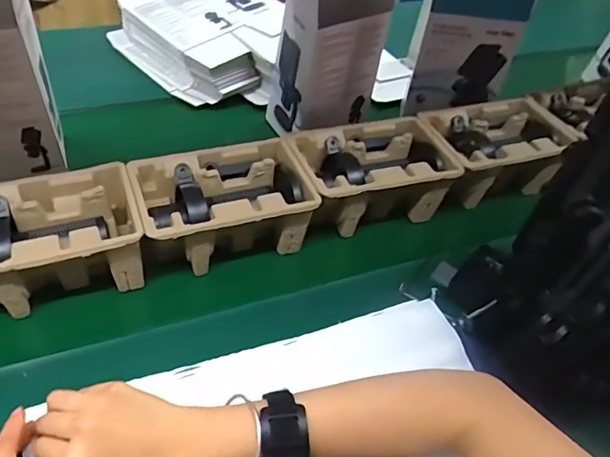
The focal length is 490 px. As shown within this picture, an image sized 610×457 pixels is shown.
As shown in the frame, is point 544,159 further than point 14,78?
Yes

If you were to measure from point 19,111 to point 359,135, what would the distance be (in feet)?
1.598

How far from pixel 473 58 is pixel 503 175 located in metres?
0.199

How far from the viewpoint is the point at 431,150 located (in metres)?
0.743

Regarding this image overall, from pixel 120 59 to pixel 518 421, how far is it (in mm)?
989

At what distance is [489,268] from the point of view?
2.311ft

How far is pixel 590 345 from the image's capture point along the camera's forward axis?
1.742 feet

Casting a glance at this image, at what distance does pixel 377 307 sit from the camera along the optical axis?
654 millimetres

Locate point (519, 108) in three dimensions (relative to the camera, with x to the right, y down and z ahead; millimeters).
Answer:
(358, -202, 857)

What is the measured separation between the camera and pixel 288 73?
0.810 meters

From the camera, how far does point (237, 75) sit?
3.103ft

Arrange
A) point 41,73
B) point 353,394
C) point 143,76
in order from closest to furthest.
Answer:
point 353,394 < point 41,73 < point 143,76

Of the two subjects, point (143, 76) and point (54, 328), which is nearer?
point (54, 328)

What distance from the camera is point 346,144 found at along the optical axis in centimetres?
72.9

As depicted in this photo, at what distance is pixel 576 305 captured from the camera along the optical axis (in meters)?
0.432

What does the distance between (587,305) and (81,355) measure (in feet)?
1.724

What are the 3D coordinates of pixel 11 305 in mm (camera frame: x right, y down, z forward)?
(-341, 89, 545)

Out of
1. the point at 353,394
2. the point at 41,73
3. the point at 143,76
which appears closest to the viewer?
the point at 353,394

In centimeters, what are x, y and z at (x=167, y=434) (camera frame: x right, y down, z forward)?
(-9.9, 14.9, 34.3)

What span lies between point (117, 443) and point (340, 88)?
2.107ft

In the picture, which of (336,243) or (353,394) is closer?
(353,394)

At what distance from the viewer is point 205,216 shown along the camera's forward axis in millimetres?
607

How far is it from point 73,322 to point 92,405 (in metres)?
0.330
